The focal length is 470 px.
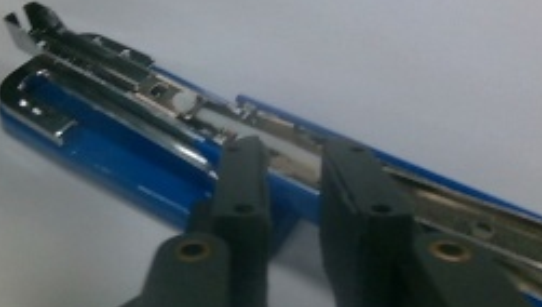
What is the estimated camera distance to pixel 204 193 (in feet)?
0.504

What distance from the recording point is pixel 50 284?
0.146 metres

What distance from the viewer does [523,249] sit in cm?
10.4

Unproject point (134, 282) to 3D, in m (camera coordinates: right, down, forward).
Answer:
(-0.043, 0.040, 0.146)

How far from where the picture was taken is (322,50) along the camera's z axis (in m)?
0.221

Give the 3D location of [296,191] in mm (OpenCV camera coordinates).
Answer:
(6, 9, 117)

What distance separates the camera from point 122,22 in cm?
23.9

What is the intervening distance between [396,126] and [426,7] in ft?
0.289

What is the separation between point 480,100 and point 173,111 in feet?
0.416

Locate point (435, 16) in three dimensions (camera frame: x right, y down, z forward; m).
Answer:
(0.082, -0.069, 0.237)

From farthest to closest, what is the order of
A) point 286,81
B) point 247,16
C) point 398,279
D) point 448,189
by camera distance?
point 247,16 > point 286,81 > point 448,189 > point 398,279

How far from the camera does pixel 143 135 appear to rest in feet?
0.518

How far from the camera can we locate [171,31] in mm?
233

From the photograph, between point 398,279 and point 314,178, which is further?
point 314,178

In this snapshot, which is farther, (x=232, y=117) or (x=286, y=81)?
(x=286, y=81)

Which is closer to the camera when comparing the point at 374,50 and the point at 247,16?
the point at 374,50

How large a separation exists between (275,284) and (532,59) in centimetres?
15.8

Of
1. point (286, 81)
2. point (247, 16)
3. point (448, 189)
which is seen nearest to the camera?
point (448, 189)

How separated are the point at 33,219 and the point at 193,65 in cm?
9.6

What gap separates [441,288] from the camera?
2.42 inches

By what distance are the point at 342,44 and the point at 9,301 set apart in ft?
0.563

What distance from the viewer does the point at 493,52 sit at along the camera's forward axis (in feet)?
0.714

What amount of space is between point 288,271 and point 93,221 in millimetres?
69
